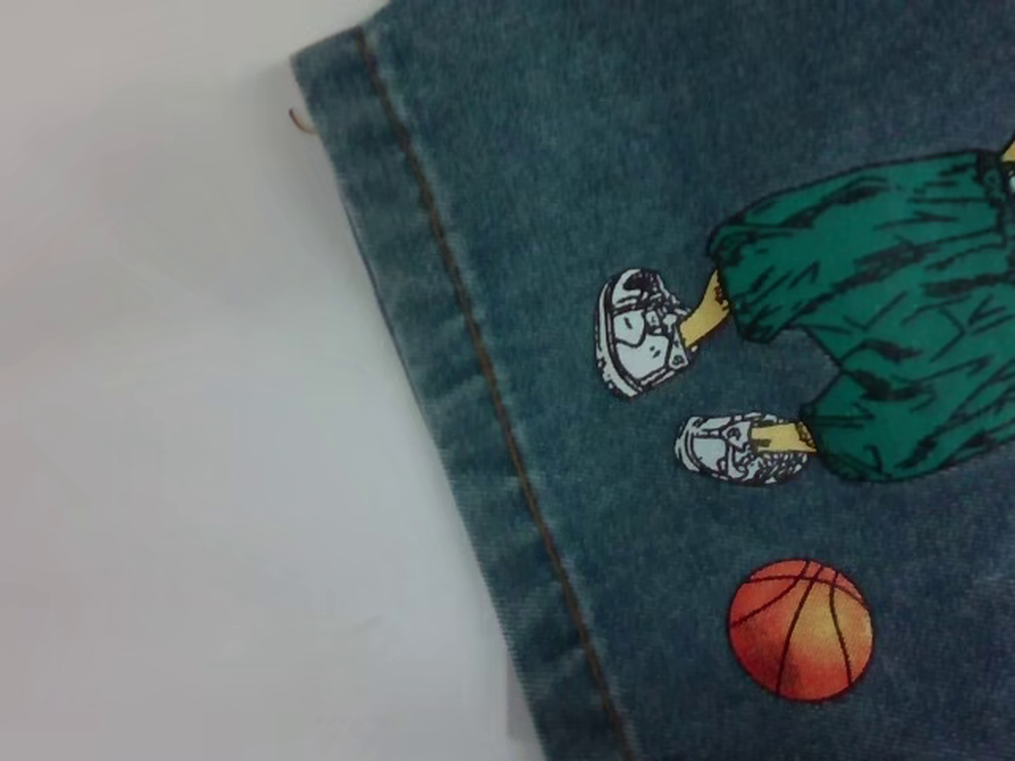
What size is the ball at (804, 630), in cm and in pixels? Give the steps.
Actual size: about 2.7 cm
Edges: (728, 630), (873, 630)
Apparent size = 873 - 728 = 145 px
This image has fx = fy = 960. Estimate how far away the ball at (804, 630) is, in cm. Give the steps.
Distance from the camera = focal length * actual size / apparent size = 960 * 2.7 / 145 = 17.9 cm
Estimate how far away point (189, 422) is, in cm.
21.3
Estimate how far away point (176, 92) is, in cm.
21.0
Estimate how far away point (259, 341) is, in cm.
21.0
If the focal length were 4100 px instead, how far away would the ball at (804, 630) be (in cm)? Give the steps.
Distance from the camera = focal length * actual size / apparent size = 4100 * 2.7 / 145 = 76.3 cm
